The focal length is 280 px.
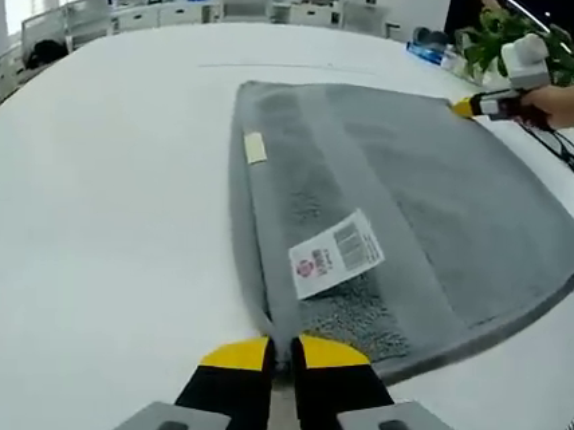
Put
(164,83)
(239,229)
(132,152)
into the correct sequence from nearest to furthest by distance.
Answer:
(239,229)
(132,152)
(164,83)

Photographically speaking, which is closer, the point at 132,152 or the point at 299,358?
the point at 299,358

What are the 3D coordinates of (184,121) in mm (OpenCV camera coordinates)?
(-105, -95, 267)

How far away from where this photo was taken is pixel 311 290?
0.442 ft

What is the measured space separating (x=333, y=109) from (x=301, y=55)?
0.951 feet

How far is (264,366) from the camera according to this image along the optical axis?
0.085 meters

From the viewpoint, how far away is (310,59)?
0.495m

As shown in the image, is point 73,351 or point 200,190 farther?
point 200,190

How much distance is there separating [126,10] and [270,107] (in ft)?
8.915

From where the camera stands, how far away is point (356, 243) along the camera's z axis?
0.451ft

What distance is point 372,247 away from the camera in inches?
5.16

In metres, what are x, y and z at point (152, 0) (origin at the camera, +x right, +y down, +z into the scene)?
(-2.557, -3.963, 3.717)

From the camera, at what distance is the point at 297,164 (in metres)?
0.221

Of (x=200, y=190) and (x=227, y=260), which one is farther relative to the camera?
(x=200, y=190)

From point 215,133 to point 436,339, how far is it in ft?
0.785

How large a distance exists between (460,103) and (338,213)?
34.9 cm

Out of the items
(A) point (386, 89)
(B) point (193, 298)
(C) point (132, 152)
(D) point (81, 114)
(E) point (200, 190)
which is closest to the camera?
(B) point (193, 298)

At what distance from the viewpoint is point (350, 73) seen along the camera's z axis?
1.502 ft

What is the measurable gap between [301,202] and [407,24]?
339.6 centimetres

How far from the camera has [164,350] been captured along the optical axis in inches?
4.54

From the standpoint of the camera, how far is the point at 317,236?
15.5 cm

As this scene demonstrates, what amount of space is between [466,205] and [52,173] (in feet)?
1.205

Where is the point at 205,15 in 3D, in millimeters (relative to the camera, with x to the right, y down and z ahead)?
(-765, -1832, 2071)
